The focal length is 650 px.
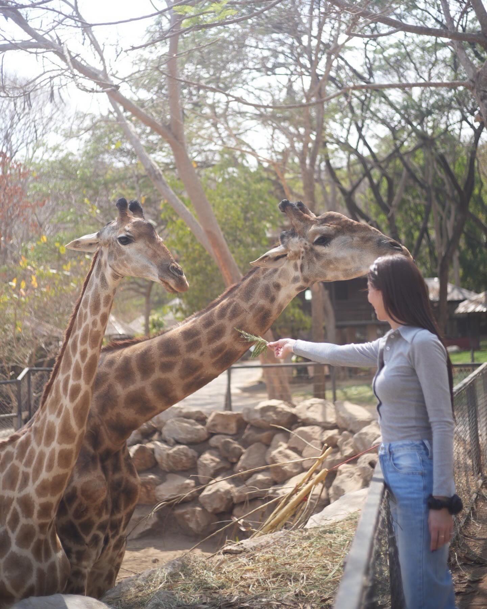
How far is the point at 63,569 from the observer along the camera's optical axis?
13.6 ft

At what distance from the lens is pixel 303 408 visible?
10453 millimetres

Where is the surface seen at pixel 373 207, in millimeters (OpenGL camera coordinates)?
(6286, 4688, -31188)

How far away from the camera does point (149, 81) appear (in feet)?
38.0

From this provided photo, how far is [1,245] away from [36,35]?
25.6 feet

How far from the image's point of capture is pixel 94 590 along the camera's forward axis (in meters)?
4.91

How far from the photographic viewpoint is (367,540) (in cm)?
206

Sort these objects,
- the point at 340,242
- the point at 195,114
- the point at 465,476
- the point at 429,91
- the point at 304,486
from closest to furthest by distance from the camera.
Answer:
the point at 340,242, the point at 465,476, the point at 304,486, the point at 195,114, the point at 429,91

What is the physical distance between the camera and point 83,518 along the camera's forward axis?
182 inches

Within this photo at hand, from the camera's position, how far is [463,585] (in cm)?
417

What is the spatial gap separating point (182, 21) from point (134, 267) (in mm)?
3983

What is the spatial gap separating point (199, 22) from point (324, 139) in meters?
11.4

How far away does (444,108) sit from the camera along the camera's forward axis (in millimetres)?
19984

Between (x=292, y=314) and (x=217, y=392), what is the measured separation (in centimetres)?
344

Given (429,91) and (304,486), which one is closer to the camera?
(304,486)

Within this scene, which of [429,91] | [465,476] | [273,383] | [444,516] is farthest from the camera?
[429,91]

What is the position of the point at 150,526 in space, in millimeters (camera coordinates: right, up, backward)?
(-1341, -3207, -9344)

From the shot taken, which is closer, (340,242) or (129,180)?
(340,242)

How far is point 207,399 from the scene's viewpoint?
16.5 meters

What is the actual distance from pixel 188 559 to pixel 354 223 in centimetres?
299

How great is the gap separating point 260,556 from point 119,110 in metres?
9.94

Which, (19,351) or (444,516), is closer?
(444,516)

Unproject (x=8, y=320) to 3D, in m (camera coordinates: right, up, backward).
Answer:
(-4.57, -0.32, -12.58)
